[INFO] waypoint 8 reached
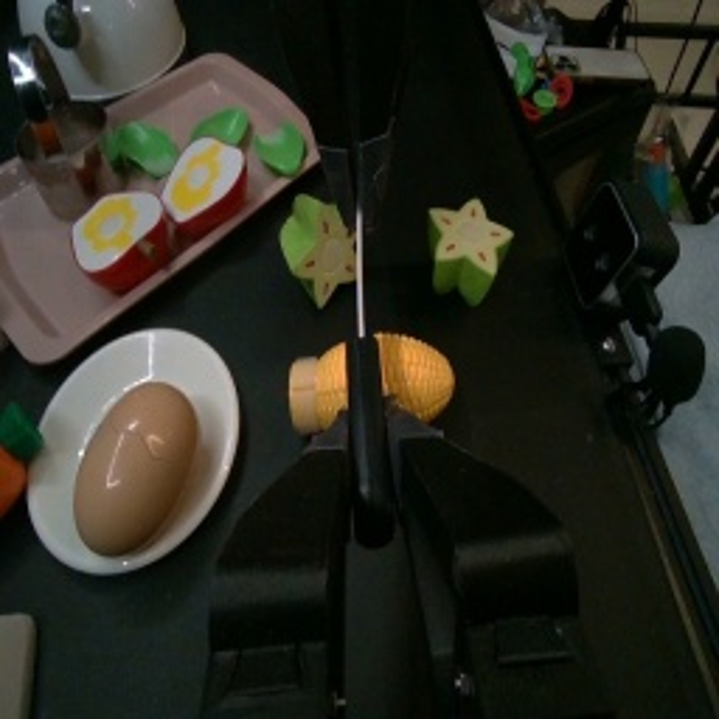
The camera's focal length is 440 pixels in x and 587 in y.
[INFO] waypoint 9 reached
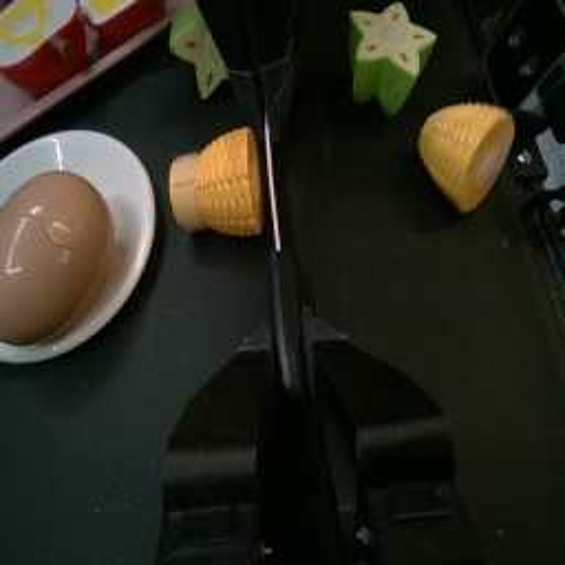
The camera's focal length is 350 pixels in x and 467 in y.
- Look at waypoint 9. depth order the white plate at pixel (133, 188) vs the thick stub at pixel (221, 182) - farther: The white plate.
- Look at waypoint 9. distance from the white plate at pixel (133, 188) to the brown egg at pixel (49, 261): 2 inches.
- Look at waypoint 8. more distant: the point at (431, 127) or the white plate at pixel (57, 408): The point at (431, 127).
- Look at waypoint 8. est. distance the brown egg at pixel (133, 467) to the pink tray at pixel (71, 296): 5 inches.
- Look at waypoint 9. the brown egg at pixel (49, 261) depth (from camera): 5 inches.
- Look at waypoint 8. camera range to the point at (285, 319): 10 inches.
